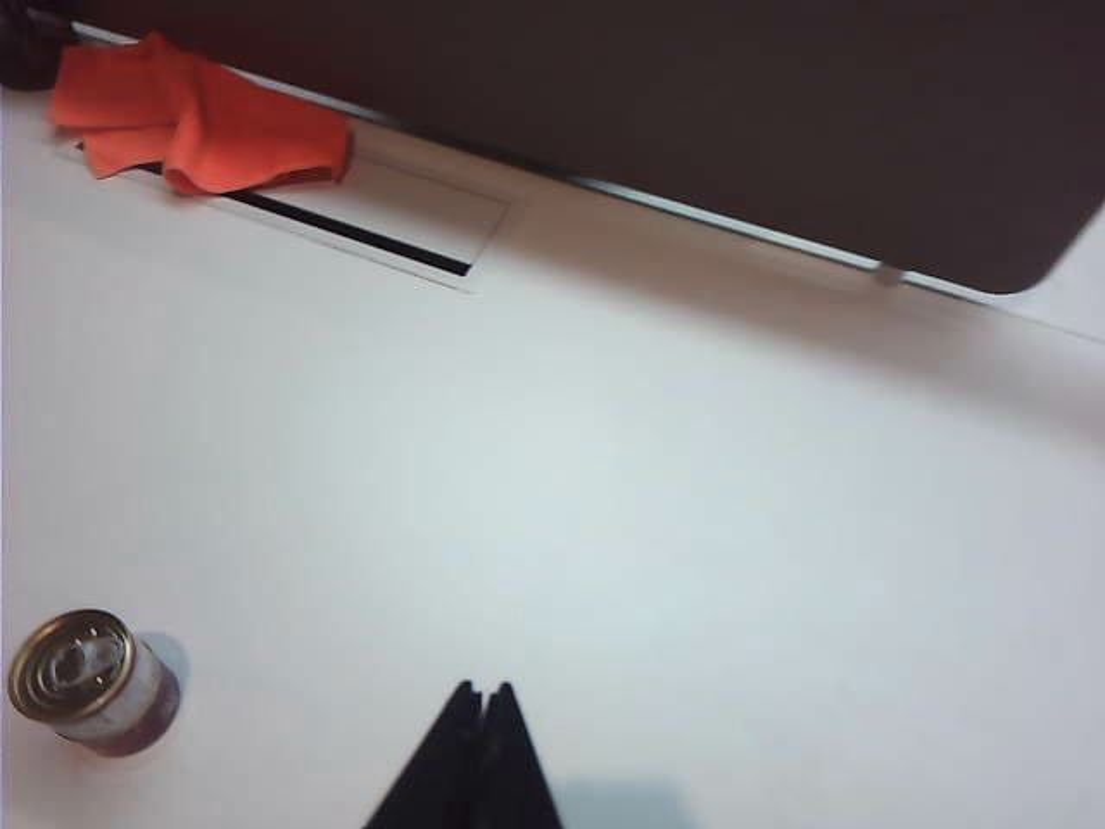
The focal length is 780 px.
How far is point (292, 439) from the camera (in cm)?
52.9
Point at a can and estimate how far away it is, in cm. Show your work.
Position in the image: (87, 677)
Endpoints: (27, 642), (170, 721)
Size in pixels = √((170 - 27)² + (721 - 642)²) = 163 px
Real size ≈ 8.4 cm
Depth = focal length · real size / size in pixels = 780 · 8.4 / 163 = 40.2 cm
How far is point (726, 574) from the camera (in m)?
0.489
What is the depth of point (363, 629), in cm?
45.8
